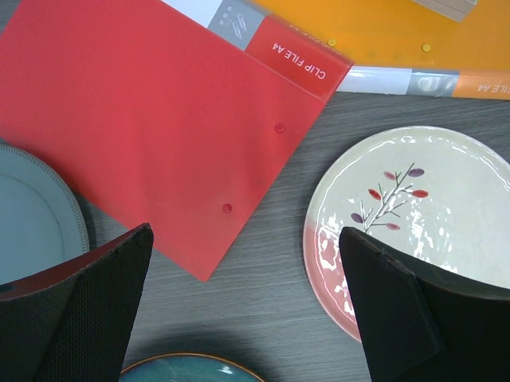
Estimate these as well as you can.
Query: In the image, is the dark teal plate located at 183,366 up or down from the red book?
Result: Down.
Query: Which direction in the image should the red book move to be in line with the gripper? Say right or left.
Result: Right.
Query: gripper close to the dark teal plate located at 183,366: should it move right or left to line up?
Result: Left.
